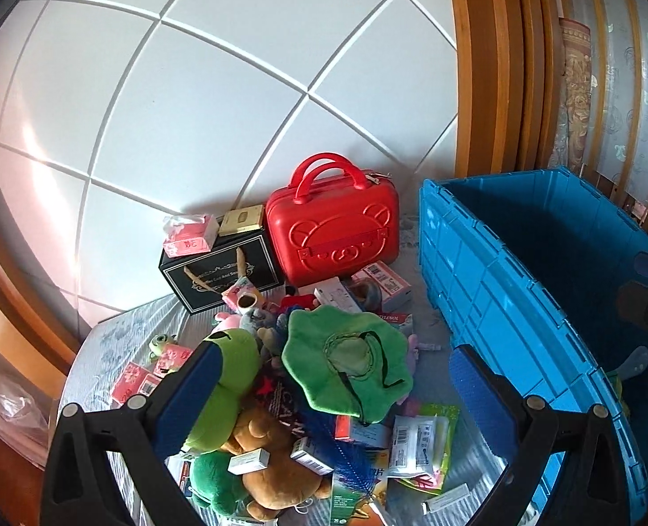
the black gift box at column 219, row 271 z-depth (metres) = 0.609
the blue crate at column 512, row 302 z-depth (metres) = 0.239
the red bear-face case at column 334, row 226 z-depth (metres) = 0.568
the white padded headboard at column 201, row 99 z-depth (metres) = 0.481
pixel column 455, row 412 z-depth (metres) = 0.370
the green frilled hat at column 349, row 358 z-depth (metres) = 0.402
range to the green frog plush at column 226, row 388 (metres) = 0.335
